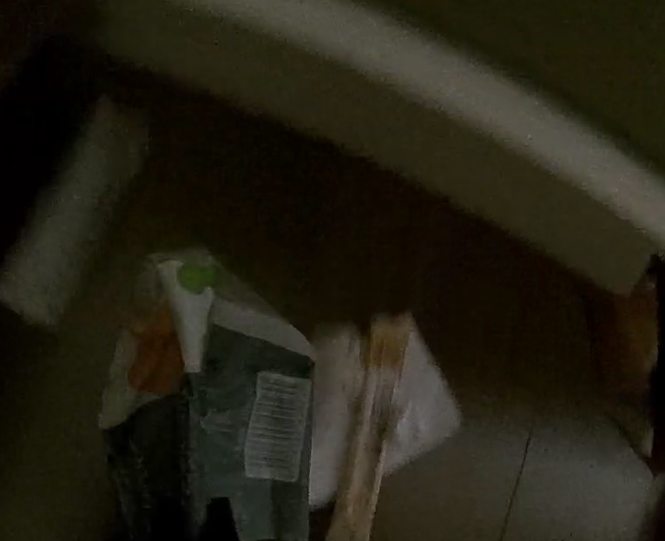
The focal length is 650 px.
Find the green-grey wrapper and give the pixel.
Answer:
(217, 408)

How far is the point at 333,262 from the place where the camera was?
48.1 centimetres

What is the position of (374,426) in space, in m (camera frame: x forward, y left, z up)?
(0.438, -0.030, -0.106)

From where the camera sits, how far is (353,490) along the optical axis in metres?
0.412

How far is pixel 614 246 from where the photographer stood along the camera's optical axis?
486mm

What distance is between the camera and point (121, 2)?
42.0 centimetres

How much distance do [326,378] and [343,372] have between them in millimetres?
13

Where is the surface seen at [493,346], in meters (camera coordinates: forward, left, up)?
(0.505, -0.130, -0.057)

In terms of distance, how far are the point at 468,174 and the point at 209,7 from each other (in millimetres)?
221

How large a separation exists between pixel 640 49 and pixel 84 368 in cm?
41.2

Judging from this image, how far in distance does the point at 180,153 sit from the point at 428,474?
29.7cm

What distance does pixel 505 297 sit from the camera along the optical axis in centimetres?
52.3

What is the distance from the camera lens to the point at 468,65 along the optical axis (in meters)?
0.432

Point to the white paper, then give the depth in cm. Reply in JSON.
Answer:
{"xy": [417, 408], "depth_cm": 45.7}

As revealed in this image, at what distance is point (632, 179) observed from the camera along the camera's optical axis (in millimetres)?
454

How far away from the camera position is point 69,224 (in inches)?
16.46
